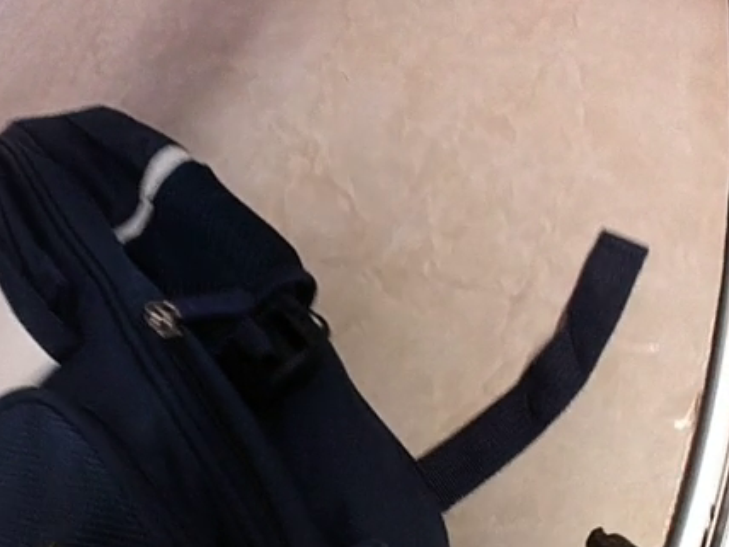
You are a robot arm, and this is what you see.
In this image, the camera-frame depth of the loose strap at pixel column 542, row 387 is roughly 24 cm.
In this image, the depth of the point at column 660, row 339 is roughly 23 cm.
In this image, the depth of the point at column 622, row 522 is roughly 20 cm.
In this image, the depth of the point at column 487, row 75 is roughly 32 cm.
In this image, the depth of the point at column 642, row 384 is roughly 23 cm.
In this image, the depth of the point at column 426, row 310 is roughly 26 cm.
